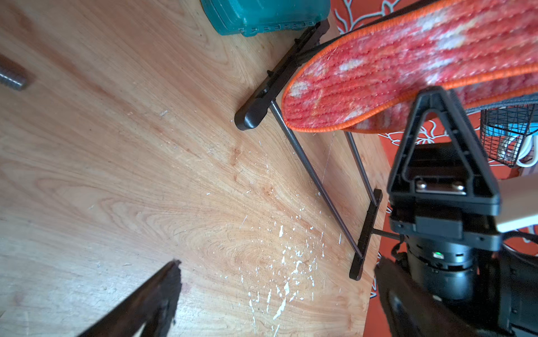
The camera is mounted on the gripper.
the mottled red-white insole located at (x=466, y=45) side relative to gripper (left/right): Right.
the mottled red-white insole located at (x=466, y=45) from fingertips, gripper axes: Right: 14.6 cm; up: 9.8 cm; forward: 10.1 cm.
